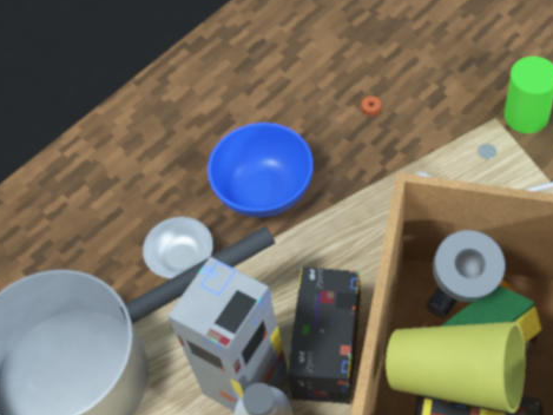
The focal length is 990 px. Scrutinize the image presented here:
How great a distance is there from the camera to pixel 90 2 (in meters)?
2.48

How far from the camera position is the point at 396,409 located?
1050 millimetres

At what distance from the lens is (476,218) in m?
1.03

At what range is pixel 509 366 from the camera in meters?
0.93

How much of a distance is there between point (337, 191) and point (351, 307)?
0.21 metres

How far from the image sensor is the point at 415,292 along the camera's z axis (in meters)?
1.12

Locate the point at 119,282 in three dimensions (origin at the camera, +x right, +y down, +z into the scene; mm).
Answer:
(-180, 86, 1166)

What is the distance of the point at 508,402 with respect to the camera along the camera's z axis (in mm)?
906

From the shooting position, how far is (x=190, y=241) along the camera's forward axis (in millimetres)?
1176

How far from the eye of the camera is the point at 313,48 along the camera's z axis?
131.7 cm

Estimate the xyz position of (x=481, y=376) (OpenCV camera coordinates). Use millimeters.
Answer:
(181, 149, 867)
